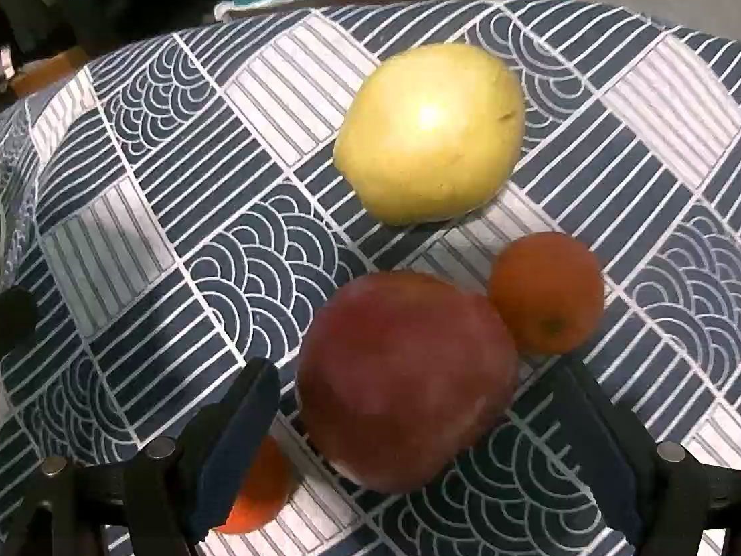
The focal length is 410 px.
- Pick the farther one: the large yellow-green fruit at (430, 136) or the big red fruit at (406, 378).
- The large yellow-green fruit
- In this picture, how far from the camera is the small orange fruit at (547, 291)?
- About 0.134 metres
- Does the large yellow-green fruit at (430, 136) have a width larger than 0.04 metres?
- Yes
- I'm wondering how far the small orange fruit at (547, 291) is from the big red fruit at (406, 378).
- About 0.064 metres
